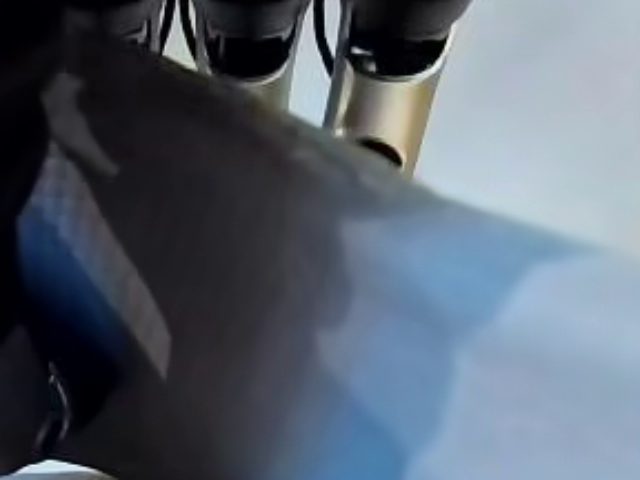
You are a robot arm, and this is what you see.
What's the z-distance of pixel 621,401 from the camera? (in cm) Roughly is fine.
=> approx. 14cm
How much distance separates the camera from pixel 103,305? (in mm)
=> approx. 101mm
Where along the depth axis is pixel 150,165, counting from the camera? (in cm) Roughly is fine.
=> approx. 11cm
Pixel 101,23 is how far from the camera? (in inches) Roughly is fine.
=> approx. 4in
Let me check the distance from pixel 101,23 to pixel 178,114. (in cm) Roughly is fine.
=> approx. 2cm
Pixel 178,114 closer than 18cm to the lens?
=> yes
